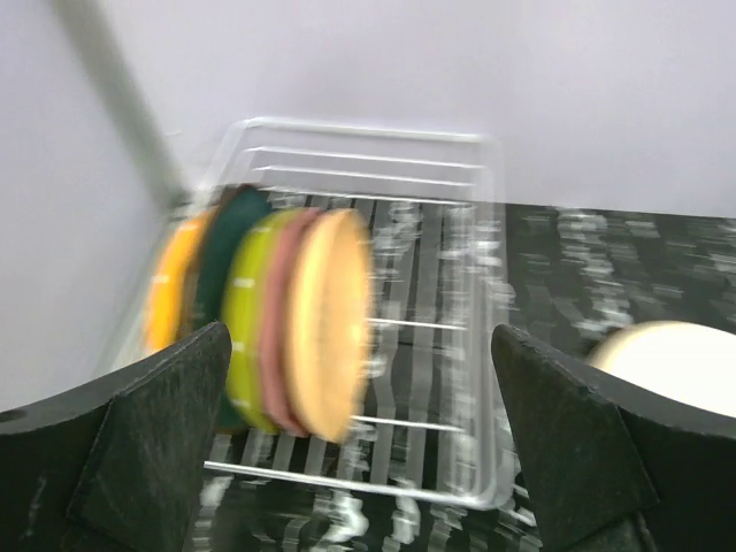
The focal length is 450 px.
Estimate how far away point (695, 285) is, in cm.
53.7
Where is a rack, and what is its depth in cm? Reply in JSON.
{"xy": [428, 189], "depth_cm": 60.7}
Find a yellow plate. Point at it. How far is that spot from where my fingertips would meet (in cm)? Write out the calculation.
Where the fingertips would meet: at (363, 338), depth ≈ 14.9 cm
Yellow plate: at (244, 292), depth ≈ 31.2 cm
Ahead = object depth - fingertip depth = 31.2 - 14.9 = 16.3 cm
Right of the fingertips ≈ -8.5 cm
Down from the fingertips ≈ -1.1 cm
Straight-line distance = √(ahead² + right² + down²) = √(16.3² + (-8.5)² + (-1.1)²) = 18.4 cm
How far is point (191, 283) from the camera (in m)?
0.308
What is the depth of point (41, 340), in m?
0.441
